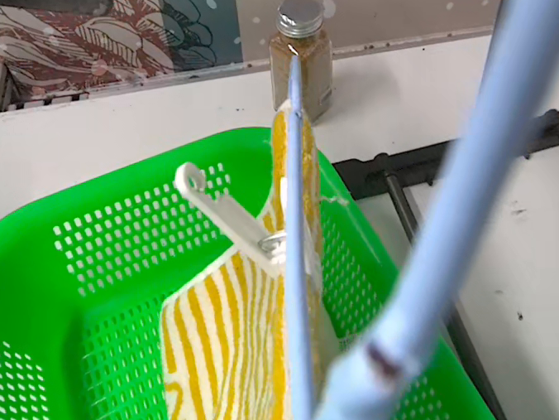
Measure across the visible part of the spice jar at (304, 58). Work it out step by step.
Actual size ~ 5.8 cm
Edge pixels: (271, 60), (331, 57)
Size in pixels = sqrt((331 - 271)**2 + (60 - 57)**2) = 60 px
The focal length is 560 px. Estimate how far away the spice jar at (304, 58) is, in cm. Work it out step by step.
Distance = focal length * actual size / size in pixels = 560 * 5.8 / 60 = 54.1 cm
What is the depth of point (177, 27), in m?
0.662
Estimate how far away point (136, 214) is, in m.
0.424
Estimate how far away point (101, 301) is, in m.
0.442
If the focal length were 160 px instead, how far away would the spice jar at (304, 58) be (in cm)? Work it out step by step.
Distance = focal length * actual size / size in pixels = 160 * 5.8 / 60 = 15.5 cm
